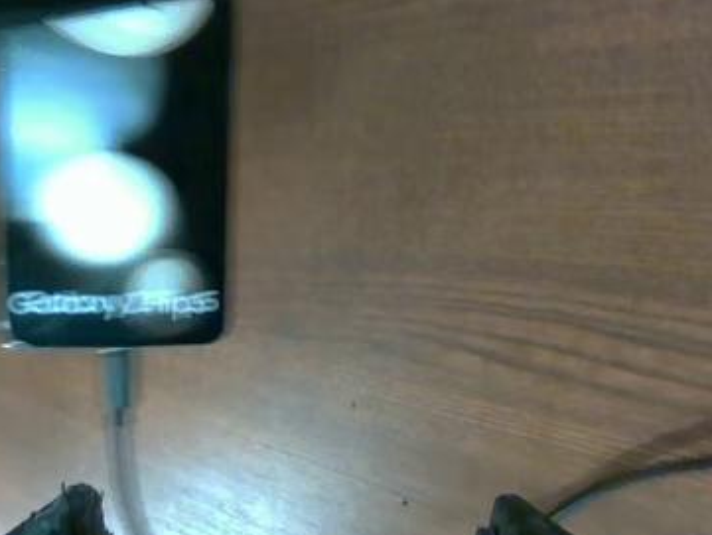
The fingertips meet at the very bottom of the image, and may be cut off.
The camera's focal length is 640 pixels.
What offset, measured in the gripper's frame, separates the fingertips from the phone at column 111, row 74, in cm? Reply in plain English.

That's 5.6 centimeters left, 5.0 centimeters up and 12.4 centimeters forward.

